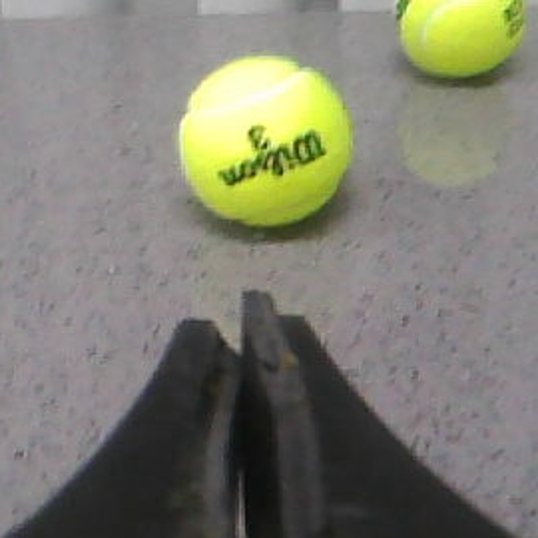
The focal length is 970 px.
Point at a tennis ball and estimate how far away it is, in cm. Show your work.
Pixel: (264, 134)
Edge pixels: (180, 141), (351, 141)
Size in the image = 351 − 180 = 171 px
True size ≈ 6.9 cm
Distance from the camera = focal length × true size / size in the image = 970 × 6.9 / 171 = 39.1 cm
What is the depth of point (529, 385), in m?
0.314
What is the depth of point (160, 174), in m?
0.460
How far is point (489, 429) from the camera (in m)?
0.296
